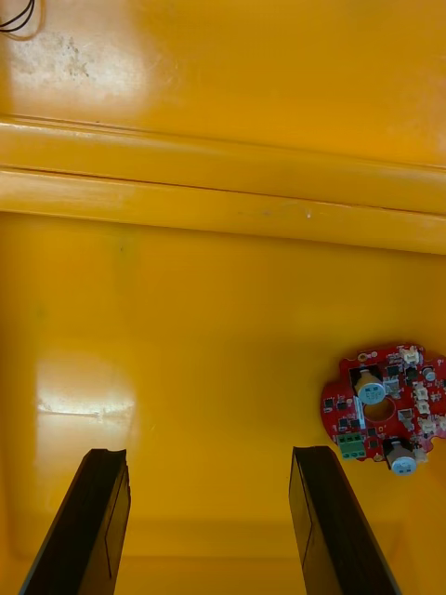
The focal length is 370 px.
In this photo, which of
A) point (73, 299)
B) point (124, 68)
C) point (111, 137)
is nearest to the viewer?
point (111, 137)

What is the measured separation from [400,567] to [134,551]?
8.48 inches

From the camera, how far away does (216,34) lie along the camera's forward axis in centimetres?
17.0

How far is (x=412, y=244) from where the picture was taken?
142 mm

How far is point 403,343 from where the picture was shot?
9.14 inches

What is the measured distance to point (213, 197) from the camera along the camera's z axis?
5.21 inches

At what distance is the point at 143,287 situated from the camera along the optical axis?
210mm

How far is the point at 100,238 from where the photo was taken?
0.20 metres

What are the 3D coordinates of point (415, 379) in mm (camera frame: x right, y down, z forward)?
(126, 57, 227)

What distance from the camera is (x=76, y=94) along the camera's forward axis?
0.576 ft

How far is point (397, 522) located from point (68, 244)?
32.1cm

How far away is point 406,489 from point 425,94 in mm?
272

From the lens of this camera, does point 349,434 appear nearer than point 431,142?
No

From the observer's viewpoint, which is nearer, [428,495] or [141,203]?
[141,203]

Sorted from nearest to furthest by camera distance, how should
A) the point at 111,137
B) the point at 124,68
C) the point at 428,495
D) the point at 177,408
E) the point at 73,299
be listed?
the point at 111,137
the point at 124,68
the point at 73,299
the point at 177,408
the point at 428,495

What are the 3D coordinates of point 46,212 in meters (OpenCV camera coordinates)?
(-0.061, -0.028, 0.132)

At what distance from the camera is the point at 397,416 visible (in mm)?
239

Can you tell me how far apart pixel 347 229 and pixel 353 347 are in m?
0.12

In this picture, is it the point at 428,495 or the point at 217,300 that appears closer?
the point at 217,300

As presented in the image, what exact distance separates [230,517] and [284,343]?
15.1 centimetres

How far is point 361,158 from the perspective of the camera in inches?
7.58

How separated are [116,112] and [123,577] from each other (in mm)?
327

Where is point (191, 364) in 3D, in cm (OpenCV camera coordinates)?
(-1.4, 4.8, 22.8)
